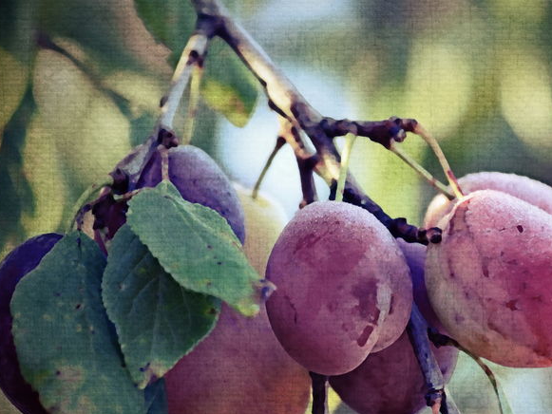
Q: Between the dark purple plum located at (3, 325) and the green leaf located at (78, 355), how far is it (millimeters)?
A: 24mm
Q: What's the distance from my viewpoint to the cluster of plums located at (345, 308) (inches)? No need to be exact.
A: 11in
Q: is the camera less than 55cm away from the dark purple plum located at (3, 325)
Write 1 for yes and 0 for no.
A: 1
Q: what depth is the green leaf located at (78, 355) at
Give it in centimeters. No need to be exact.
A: 27cm
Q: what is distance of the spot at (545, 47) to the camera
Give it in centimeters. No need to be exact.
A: 38cm
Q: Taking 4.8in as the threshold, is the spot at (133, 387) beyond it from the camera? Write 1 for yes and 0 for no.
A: 1
